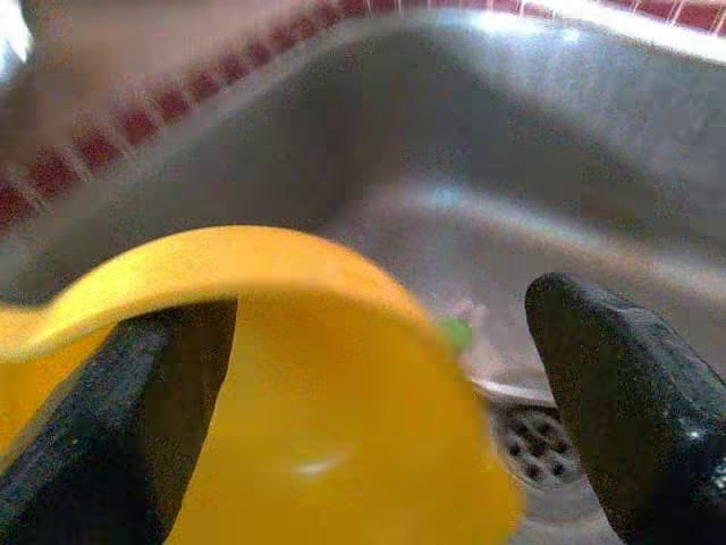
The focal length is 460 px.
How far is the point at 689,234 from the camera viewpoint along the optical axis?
27.2cm

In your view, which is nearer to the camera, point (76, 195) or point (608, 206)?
point (76, 195)

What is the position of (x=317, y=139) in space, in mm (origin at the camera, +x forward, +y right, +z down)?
(280, -27, -78)

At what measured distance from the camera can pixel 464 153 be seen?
1.051ft

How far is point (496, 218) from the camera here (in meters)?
0.327

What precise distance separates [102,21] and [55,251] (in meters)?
0.159

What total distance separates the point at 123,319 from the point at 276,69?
0.200 meters

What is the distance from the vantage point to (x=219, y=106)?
0.215 meters

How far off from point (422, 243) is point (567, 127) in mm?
120

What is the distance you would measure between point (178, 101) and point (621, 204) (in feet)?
0.862

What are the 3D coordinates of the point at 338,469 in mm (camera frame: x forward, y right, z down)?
(124, -6, 56)

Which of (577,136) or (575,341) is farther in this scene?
(577,136)

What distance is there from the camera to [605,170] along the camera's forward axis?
0.908 feet

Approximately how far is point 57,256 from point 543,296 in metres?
0.176

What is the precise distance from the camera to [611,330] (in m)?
0.070

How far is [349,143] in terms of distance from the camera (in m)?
0.307

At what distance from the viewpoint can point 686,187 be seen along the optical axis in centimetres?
25.5

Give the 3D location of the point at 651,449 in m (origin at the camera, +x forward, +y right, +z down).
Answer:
(0.060, 0.039, 0.025)

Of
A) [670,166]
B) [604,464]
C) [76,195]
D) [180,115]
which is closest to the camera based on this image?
[604,464]

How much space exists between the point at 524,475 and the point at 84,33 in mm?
336

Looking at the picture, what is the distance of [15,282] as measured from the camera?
0.164m

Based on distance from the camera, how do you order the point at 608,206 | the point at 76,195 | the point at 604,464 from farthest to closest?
the point at 608,206, the point at 76,195, the point at 604,464

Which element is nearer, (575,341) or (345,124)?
(575,341)
